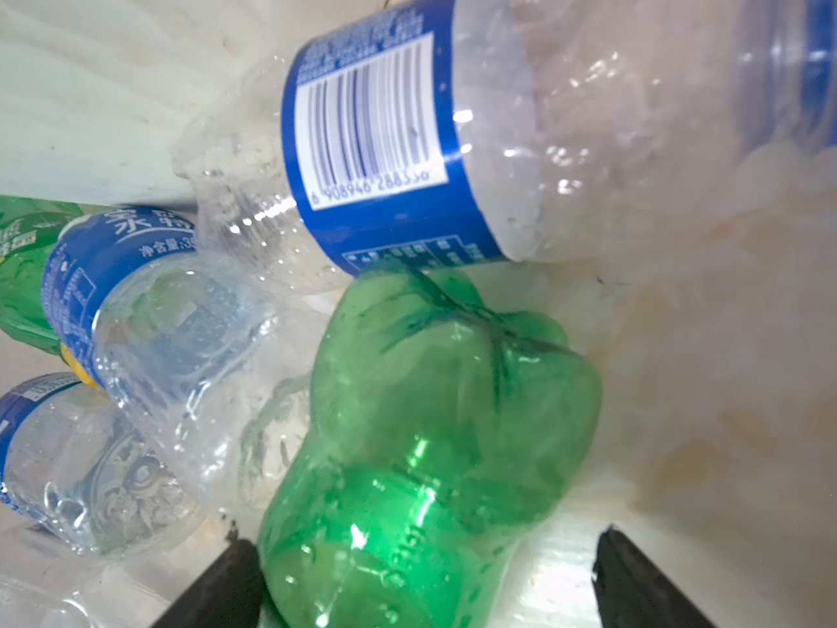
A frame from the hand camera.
Of the two sideways gaps around the bottle seen at column 65, row 461, is the gap to the left border the larger one? -> no
If the robot grabbed at the view's centre and missed the bottle seen at column 65, row 461, on which side of the bottle seen at column 65, row 461 did that attempt land, left or right? -> right
